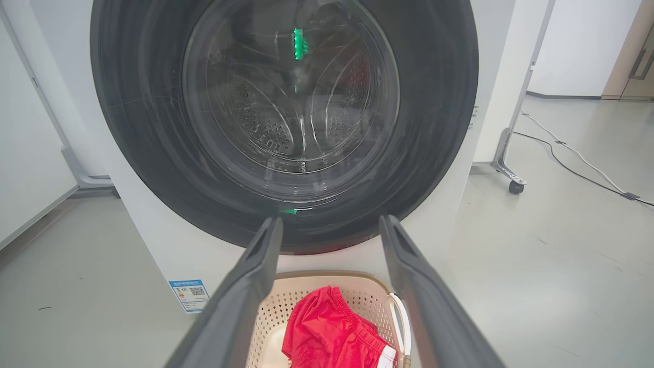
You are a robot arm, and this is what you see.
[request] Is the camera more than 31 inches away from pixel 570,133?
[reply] Yes
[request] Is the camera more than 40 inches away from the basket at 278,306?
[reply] No
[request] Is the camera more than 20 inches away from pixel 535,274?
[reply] Yes
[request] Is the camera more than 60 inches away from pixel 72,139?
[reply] No
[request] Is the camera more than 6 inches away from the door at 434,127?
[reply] Yes
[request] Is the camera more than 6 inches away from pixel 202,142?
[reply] Yes
